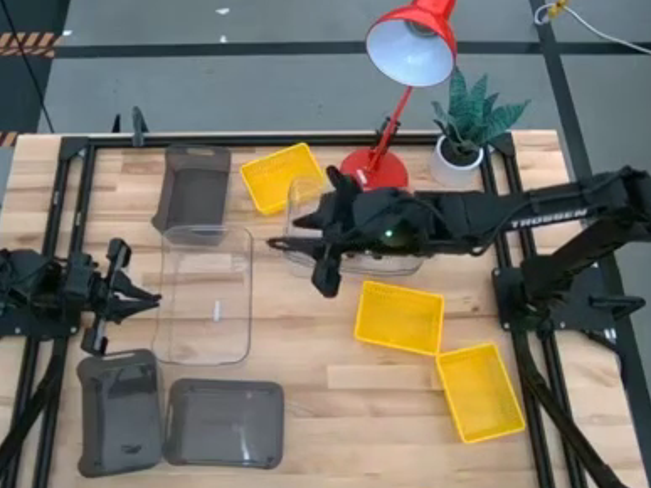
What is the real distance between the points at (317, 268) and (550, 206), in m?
0.303
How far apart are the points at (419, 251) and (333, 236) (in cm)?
11.6
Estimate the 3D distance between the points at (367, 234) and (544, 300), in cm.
39.6
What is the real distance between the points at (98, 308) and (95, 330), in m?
0.036
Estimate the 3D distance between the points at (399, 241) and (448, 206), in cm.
7.9
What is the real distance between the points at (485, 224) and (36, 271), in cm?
61.7
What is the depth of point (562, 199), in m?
0.657
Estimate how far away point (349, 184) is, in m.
0.786
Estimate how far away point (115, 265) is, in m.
0.861
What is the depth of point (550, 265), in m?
0.877
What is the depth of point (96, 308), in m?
0.812
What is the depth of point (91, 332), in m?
0.791
